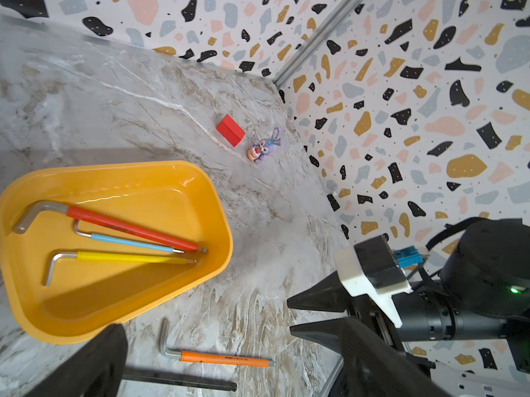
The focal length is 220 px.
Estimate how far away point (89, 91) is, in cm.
34.6
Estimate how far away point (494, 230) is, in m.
0.188
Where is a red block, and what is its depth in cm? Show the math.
Location: (229, 128)
Edges: (221, 120), (240, 140)
Apparent size = √((240 - 221)² + (140 - 120)²) = 28 px
Real size ≈ 5.7 cm
Distance = focal length · real size / apparent size = 220 · 5.7 / 28 = 44.8 cm
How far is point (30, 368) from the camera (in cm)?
21.7
